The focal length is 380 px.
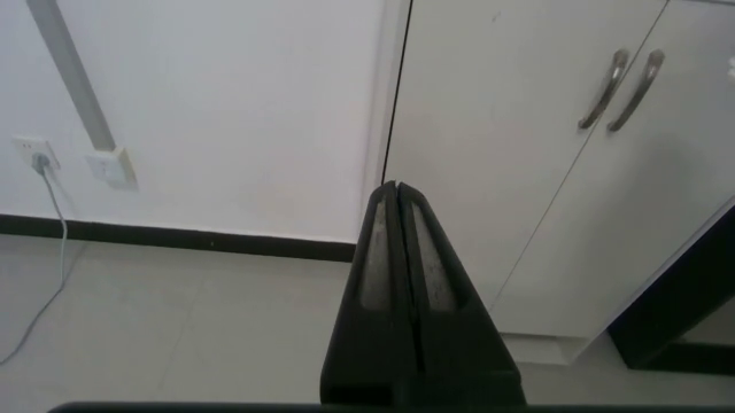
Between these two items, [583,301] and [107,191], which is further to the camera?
[107,191]

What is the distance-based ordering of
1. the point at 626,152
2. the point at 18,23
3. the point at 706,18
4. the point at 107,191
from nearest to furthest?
the point at 706,18
the point at 626,152
the point at 18,23
the point at 107,191

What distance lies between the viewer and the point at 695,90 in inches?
16.76

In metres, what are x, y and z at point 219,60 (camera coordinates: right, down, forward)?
(-0.267, -0.273, 0.677)

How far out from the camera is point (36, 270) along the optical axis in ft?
2.92

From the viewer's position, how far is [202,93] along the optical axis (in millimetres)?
718

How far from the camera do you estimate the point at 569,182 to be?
20.05 inches

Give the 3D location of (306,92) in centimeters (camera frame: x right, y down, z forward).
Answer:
(-11.6, -22.6, 71.6)

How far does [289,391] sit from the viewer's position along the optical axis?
777 mm

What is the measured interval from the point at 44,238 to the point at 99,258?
0.17m

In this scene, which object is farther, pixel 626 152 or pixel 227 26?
pixel 227 26

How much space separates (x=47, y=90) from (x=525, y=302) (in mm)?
1007

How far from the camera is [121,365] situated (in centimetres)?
77.1

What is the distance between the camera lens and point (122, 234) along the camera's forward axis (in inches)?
37.23

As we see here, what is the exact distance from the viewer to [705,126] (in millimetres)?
458

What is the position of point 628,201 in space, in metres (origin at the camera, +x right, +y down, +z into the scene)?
(0.380, -0.012, 0.532)

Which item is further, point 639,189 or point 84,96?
point 84,96

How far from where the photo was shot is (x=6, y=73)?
27.24 inches

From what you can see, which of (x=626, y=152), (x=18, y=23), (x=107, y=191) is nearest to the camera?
(x=626, y=152)

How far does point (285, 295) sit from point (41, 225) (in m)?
0.64

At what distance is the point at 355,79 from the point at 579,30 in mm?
405

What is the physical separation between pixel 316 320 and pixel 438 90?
653 millimetres

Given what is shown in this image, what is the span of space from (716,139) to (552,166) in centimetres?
20.5
